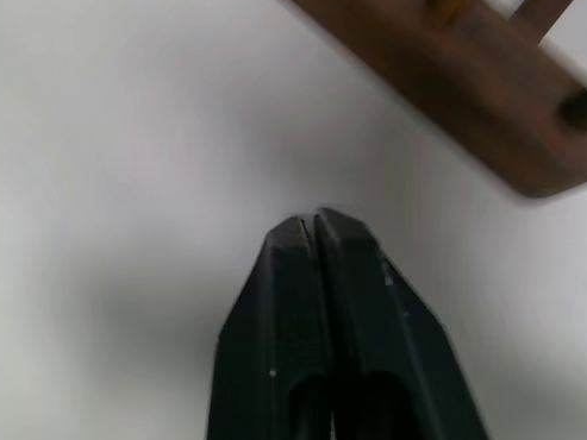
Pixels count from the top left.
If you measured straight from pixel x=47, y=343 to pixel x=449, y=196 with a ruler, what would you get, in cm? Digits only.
9.6
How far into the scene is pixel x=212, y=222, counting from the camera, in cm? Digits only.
10.4
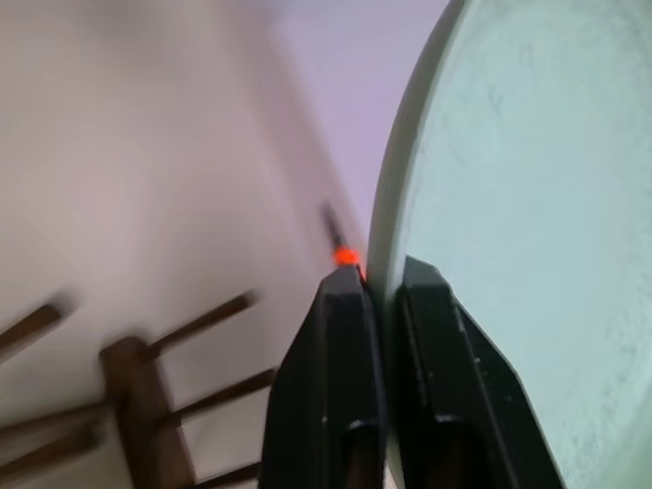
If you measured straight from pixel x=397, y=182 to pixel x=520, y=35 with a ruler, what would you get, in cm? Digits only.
7.4
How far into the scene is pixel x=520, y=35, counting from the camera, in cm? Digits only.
12.4
